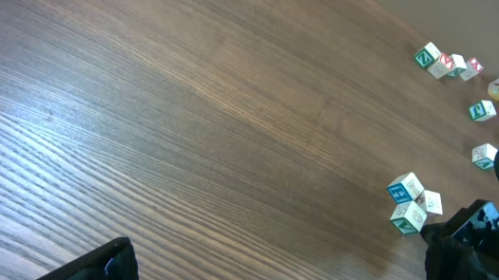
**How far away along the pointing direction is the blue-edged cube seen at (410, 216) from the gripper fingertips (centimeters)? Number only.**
23.9

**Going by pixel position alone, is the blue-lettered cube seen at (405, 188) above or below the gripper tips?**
above

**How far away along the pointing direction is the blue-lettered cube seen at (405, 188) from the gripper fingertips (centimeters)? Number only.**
26.8

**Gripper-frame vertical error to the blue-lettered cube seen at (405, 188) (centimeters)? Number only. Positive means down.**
15.7

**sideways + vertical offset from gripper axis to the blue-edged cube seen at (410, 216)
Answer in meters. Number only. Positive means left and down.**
[-0.156, 0.181]

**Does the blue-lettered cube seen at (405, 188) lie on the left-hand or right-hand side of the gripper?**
right

